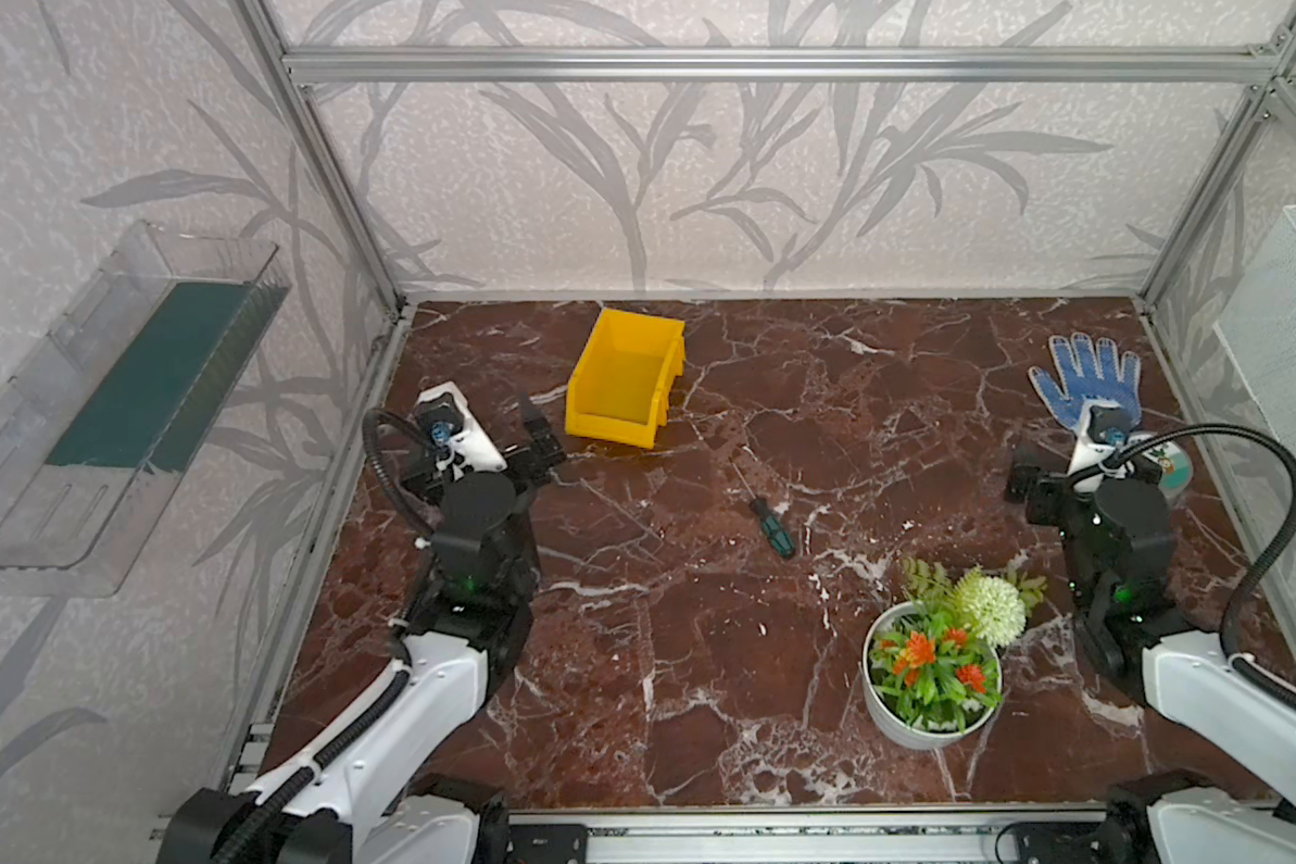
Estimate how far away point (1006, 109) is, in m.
1.045
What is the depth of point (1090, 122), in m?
1.061
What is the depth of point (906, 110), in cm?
104.5
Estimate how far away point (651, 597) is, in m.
0.930
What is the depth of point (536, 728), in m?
0.837
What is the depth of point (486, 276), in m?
1.253
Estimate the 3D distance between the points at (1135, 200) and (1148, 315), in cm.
21.0
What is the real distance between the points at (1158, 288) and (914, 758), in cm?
82.4
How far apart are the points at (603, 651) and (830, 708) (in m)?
0.256
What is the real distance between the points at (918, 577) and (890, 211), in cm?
56.5
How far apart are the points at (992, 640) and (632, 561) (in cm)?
42.0
